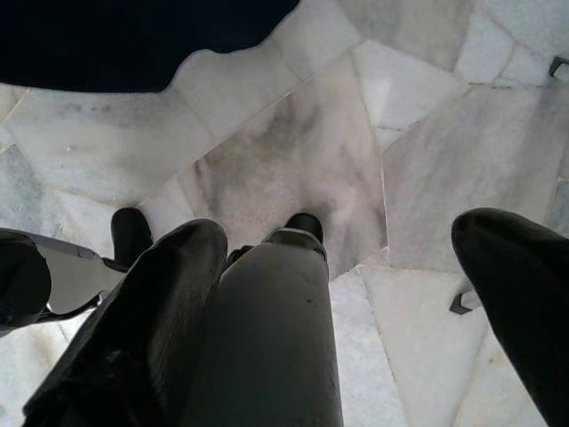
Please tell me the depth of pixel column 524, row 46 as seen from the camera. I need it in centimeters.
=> roughly 55.4 centimeters
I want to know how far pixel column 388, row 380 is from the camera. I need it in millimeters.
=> roughly 624 millimeters
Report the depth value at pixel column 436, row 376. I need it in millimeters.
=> roughly 615 millimeters
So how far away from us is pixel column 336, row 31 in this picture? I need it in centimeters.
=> roughly 57.4 centimeters
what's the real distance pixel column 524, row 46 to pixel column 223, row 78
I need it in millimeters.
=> roughly 478 millimeters
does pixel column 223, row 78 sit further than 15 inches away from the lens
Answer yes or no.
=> yes
